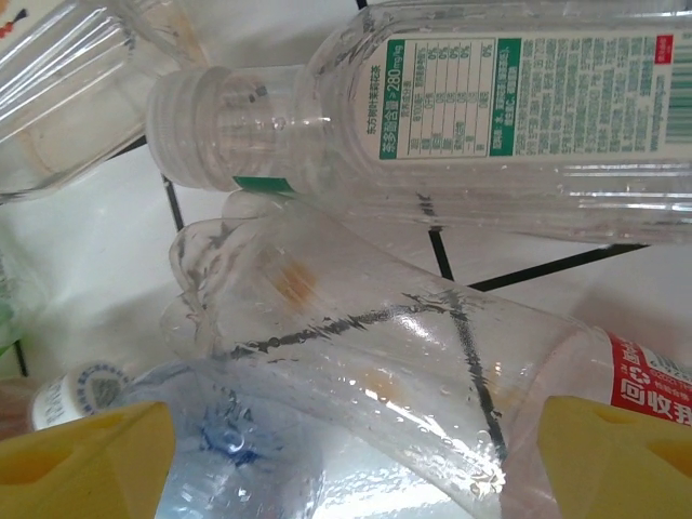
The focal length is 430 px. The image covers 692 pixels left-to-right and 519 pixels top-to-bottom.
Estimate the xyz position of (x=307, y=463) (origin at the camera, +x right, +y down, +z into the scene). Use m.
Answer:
(-0.014, 0.076, 0.162)

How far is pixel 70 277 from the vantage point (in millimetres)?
193

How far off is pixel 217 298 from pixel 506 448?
119 mm

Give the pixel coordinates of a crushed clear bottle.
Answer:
(357,346)

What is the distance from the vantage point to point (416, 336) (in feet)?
0.507

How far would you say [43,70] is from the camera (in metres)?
0.133

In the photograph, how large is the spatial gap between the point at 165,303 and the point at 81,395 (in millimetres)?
49

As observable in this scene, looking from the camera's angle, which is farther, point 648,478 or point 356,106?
point 356,106

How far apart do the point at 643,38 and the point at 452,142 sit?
4.3cm

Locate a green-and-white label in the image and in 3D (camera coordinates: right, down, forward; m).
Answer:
[454, 108], at (0.025, -0.036, 0.099)

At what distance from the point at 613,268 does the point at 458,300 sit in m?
0.053

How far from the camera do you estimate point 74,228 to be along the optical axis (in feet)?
0.631

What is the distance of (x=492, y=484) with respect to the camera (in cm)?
15.0

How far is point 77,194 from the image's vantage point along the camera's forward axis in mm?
192

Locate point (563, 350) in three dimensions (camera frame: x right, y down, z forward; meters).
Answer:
(0.073, 0.029, 0.142)

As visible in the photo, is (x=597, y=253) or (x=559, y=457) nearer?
(x=559, y=457)

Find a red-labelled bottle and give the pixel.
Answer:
(649, 378)

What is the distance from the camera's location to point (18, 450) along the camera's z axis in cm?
7.0

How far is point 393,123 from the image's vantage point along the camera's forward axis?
0.103 m

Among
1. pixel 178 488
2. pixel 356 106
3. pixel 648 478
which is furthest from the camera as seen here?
pixel 178 488
